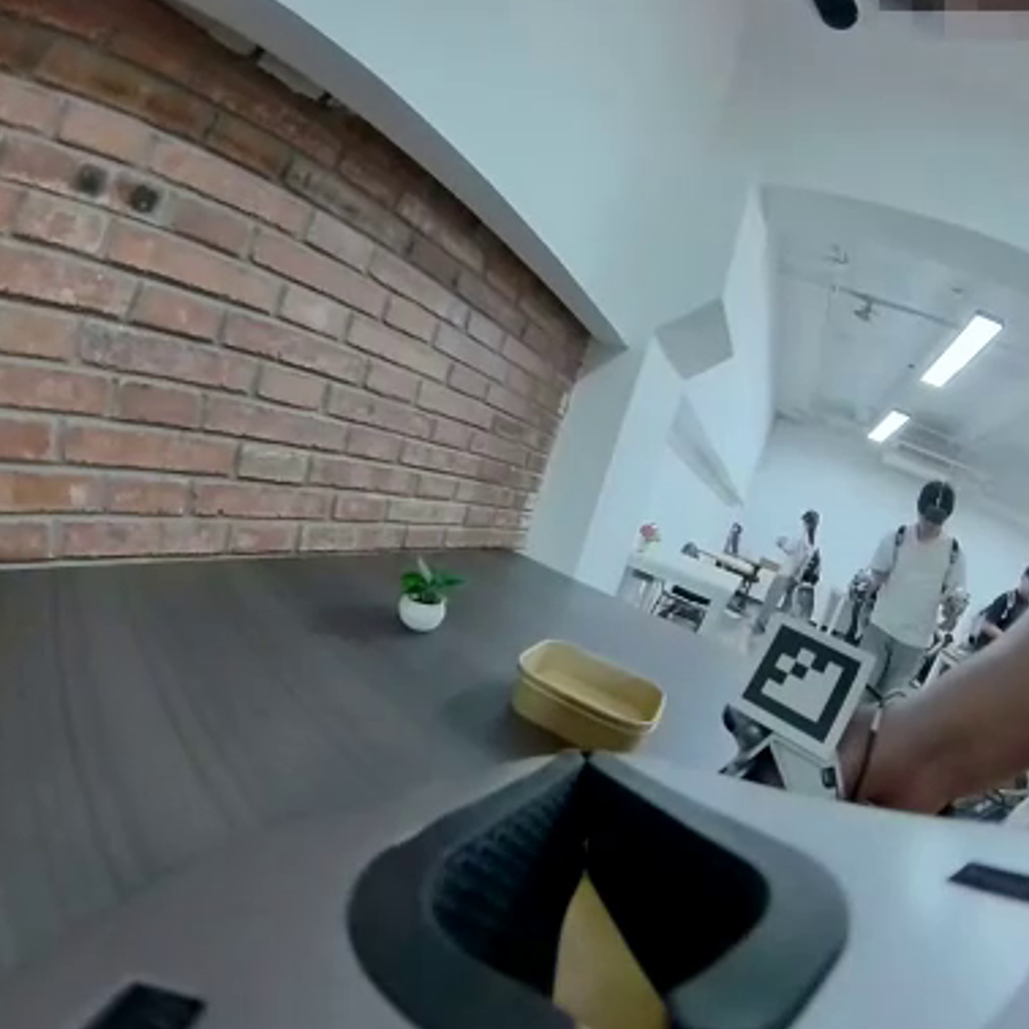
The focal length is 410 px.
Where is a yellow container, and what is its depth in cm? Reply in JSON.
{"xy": [559, 703], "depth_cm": 41.1}
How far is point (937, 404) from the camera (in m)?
3.500
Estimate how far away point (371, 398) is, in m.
0.653
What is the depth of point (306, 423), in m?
0.568
